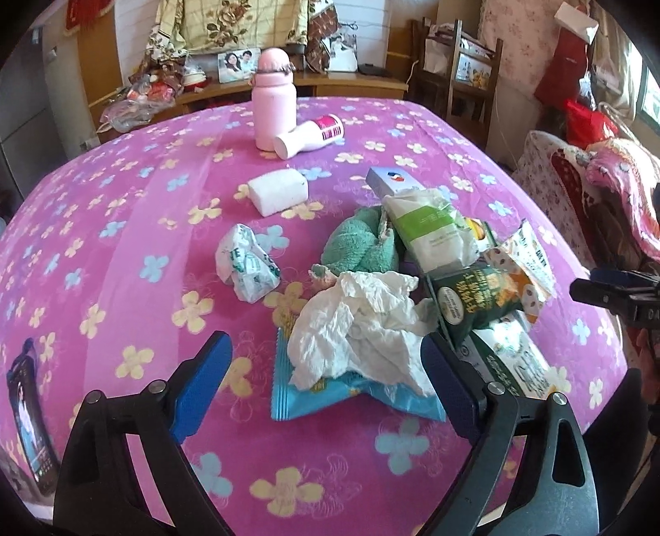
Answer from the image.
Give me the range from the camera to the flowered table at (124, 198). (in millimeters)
Depth: 299 millimeters.

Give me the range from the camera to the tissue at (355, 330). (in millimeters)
Depth: 141 millimeters.

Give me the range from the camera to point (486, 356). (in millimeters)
Depth: 141 millimeters.

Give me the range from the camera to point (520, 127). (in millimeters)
Depth: 1118 millimeters.

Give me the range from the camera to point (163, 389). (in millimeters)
Depth: 65 millimeters.

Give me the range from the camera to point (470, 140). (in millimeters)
Depth: 1221 millimeters.

